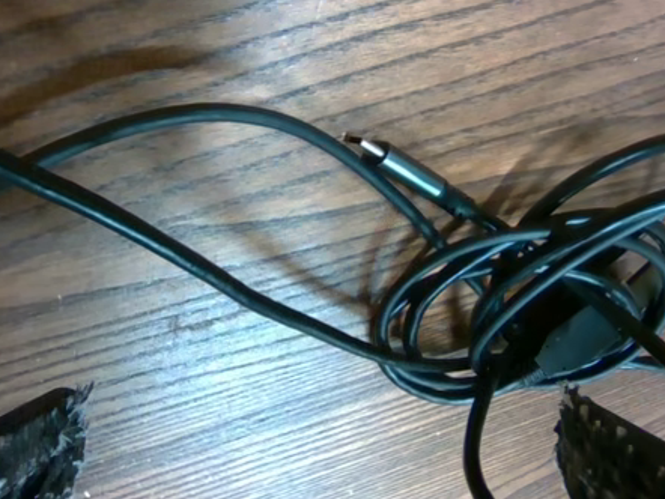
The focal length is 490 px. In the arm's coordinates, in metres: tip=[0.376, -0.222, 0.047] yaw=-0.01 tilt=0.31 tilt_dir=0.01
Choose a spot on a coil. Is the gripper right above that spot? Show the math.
Coil: at (567, 334)
Going straight down, the gripper lands at: (282, 320)
Offset right in the picture: about 0.094 m
Offset up in the picture: about -0.022 m
Picture right, in the arm's axes = (cos(yaw), sin(yaw)) = (cos(-0.01), sin(-0.01)) = (1.000, -0.010)
Picture up, in the arm's axes = (-sin(yaw), cos(yaw)) = (0.010, 1.000)
Move = offset right * picture right + offset up * picture up = 0.094 * (1.000, -0.010) + (-0.022) * (0.010, 1.000) = (0.094, -0.023) m
Target = tip + move = (0.376, -0.222) + (0.094, -0.023) = (0.470, -0.245) m
Length of the move = sqrt(0.094^2 + (-0.023)^2) = 0.097 m
Lined up (within 0.02 m)? 0.097 >= 0.02, so no
